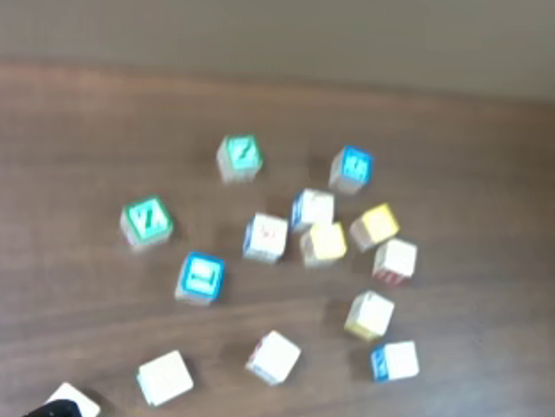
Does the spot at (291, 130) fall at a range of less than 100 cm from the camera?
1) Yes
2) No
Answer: 1
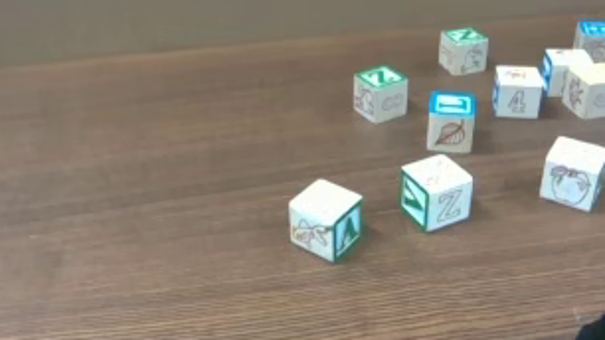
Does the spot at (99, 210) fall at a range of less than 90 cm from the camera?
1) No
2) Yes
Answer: 2
